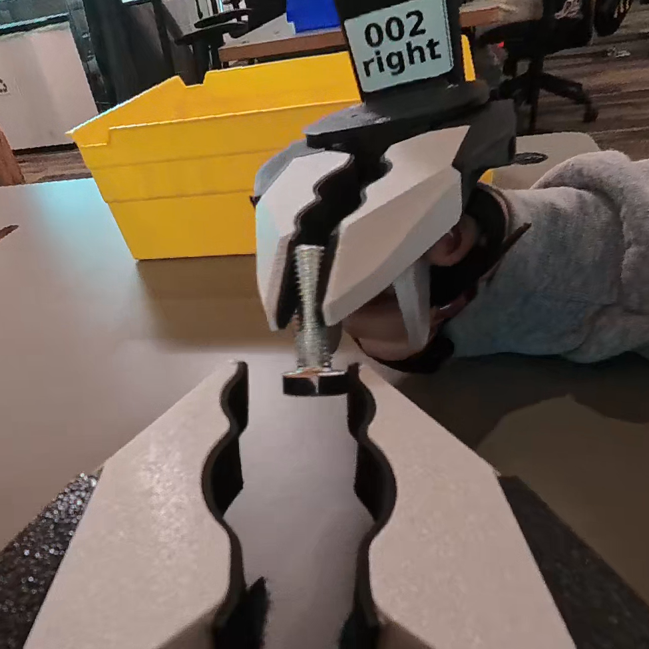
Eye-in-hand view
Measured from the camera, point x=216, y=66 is 2.191 metres away.
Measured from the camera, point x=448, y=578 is 0.071 metres away.
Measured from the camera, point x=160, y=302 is 0.395 metres away.
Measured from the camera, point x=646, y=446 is 0.224 metres away.
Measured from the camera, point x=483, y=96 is 0.216 metres away.
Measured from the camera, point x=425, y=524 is 0.081 metres away.
